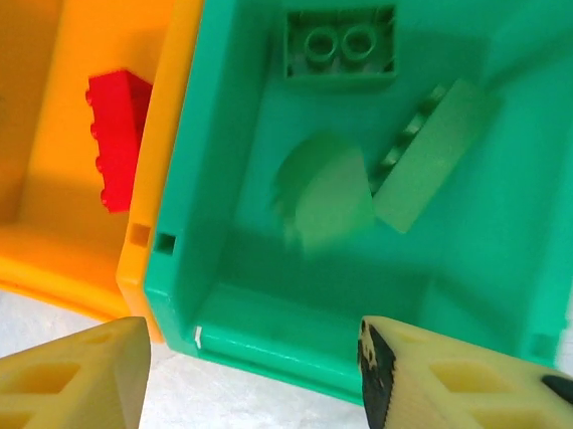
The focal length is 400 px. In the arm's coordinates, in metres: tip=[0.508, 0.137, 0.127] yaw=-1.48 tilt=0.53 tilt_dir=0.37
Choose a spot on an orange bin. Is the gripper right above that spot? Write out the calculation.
Orange bin: at (10, 97)
Where the gripper would land: (285, 269)
Offset right in the picture ≈ -0.135 m
Offset up in the picture ≈ 0.087 m
Picture right, in the arm's axes = (cos(yaw), sin(yaw)) = (cos(-1.48), sin(-1.48)) = (0.091, -0.996)
Picture up, in the arm's axes = (-sin(yaw), cos(yaw)) = (0.996, 0.091)
Move = offset right × picture right + offset up × picture up = -0.135 × (0.091, -0.996) + 0.087 × (0.996, 0.091) = (0.074, 0.142) m
Goal = tip + move = (0.508, 0.137) + (0.074, 0.142) = (0.582, 0.279) m
Length of the move = √(0.074² + 0.142²) = 0.160 m
Lined up (within 0.02 m)? 0.160 ≥ 0.02, so no
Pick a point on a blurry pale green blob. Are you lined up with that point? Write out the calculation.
Blurry pale green blob: at (323, 192)
Where the gripper would land: (285, 269)
Offset right in the picture ≈ 0.018 m
Offset up in the picture ≈ 0.036 m
Picture right, in the arm's axes = (cos(yaw), sin(yaw)) = (cos(-1.48), sin(-1.48)) = (0.091, -0.996)
Picture up, in the arm's axes = (-sin(yaw), cos(yaw)) = (0.996, 0.091)
Move = offset right × picture right + offset up × picture up = 0.018 × (0.091, -0.996) + 0.036 × (0.996, 0.091) = (0.037, -0.015) m
Goal = tip + move = (0.508, 0.137) + (0.037, -0.015) = (0.545, 0.122) m
Length of the move = √(0.037² + (-0.015)²) = 0.040 m
Lined up (within 0.02 m)? 0.040 ≥ 0.02, so no
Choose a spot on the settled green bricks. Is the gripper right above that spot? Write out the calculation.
Settled green bricks: at (340, 42)
Where the gripper would land: (285, 269)
Offset right in the picture ≈ 0.027 m
Offset up in the picture ≈ 0.104 m
Picture right, in the arm's axes = (cos(yaw), sin(yaw)) = (cos(-1.48), sin(-1.48)) = (0.091, -0.996)
Picture up, in the arm's axes = (-sin(yaw), cos(yaw)) = (0.996, 0.091)
Move = offset right × picture right + offset up × picture up = 0.027 × (0.091, -0.996) + 0.104 × (0.996, 0.091) = (0.106, -0.017) m
Goal = tip + move = (0.508, 0.137) + (0.106, -0.017) = (0.614, 0.120) m
Length of the move = √(0.106² + (-0.017)²) = 0.107 m
Lined up (within 0.02 m)? 0.107 ≥ 0.02, so no
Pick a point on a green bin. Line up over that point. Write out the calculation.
Green bin: at (232, 277)
Where the gripper would land: (285, 269)
Offset right in the picture ≈ -0.027 m
Offset up in the picture ≈ -0.005 m
Picture right, in the arm's axes = (cos(yaw), sin(yaw)) = (cos(-1.48), sin(-1.48)) = (0.091, -0.996)
Picture up, in the arm's axes = (-sin(yaw), cos(yaw)) = (0.996, 0.091)
Move = offset right × picture right + offset up × picture up = -0.027 × (0.091, -0.996) + (-0.005) × (0.996, 0.091) = (-0.007, 0.026) m
Goal = tip + move = (0.508, 0.137) + (-0.007, 0.026) = (0.501, 0.163) m
Length of the move = √((-0.007)² + 0.026²) = 0.027 m
Lined up before the move (within 0.02 m)? 0.027 ≥ 0.02, so no
